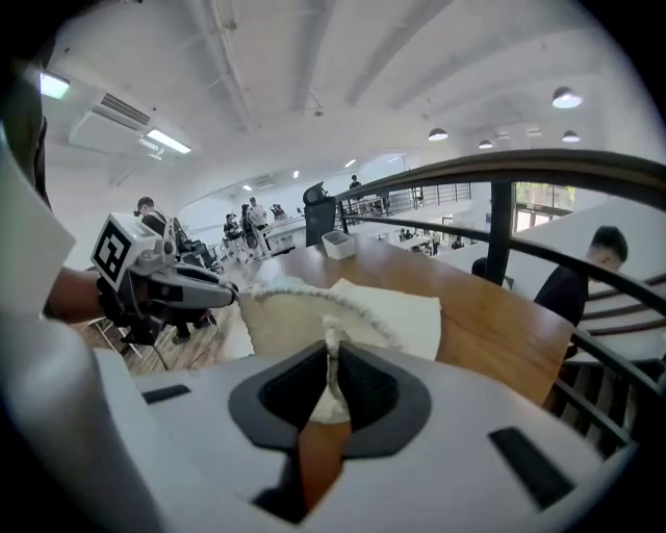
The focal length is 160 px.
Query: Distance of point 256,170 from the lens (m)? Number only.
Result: 3.43
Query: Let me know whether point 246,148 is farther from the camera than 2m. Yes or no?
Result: yes
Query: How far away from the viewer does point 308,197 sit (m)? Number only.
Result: 1.41
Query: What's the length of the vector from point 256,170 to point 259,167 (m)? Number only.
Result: 0.11
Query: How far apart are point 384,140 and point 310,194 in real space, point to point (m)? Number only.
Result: 4.27
